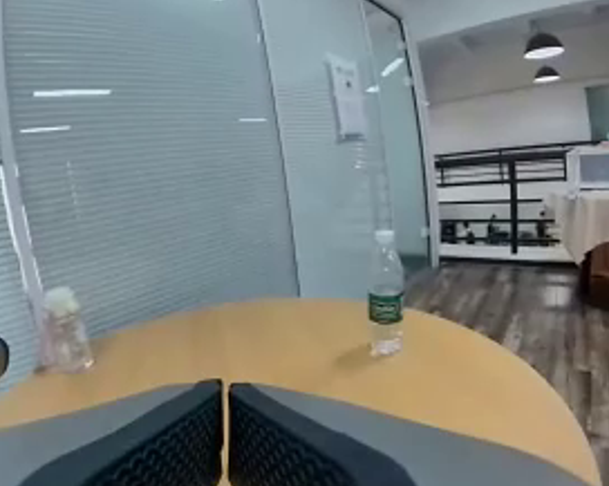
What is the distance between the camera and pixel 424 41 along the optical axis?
2.837m

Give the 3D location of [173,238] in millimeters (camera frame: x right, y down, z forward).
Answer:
(-426, -11, 1049)

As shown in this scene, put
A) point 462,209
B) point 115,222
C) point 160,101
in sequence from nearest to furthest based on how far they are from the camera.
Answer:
point 115,222 → point 160,101 → point 462,209

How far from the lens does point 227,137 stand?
1.204 meters

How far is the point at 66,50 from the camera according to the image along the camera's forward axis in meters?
0.706

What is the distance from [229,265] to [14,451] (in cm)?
122.7

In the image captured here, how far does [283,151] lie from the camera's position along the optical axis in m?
1.458

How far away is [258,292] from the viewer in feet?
4.554

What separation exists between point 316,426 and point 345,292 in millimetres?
1898

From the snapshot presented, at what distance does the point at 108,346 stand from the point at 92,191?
0.435 m

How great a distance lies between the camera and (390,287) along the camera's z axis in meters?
0.601

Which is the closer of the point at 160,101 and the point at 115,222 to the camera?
the point at 115,222

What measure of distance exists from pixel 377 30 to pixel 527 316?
2245 mm

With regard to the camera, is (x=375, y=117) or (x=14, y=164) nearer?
(x=14, y=164)

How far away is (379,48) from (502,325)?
2.064 meters

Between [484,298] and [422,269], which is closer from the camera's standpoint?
[484,298]

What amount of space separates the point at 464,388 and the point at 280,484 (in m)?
0.531

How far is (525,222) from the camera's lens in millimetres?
2981

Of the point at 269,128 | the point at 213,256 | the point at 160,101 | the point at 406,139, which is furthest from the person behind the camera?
the point at 406,139

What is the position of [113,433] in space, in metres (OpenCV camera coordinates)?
(-0.044, 0.047, 0.068)

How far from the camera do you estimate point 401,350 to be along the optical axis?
64.3cm

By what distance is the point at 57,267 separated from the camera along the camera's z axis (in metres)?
0.755

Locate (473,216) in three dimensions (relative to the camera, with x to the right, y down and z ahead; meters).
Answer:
(1.750, -0.254, 3.450)
